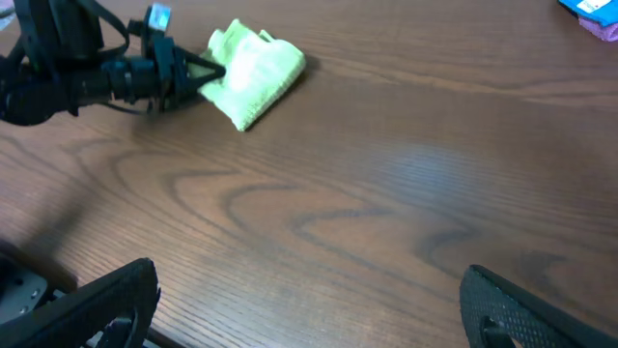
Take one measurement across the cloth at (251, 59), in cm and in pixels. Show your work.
True span ≈ 13.6 cm
Endpoints: (211, 101), (273, 37)
Apparent span = √((273 − 211)² + (101 − 37)²) = 89 px
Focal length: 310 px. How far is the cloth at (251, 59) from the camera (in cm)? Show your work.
Distance from the camera = focal length × true span / apparent span = 310 × 13.6 / 89 = 47.4 cm
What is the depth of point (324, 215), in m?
0.357
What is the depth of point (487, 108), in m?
0.377
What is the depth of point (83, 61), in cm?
36.5
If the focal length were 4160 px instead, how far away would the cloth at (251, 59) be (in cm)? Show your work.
Distance from the camera = focal length × true span / apparent span = 4160 × 13.6 / 89 = 635.7 cm
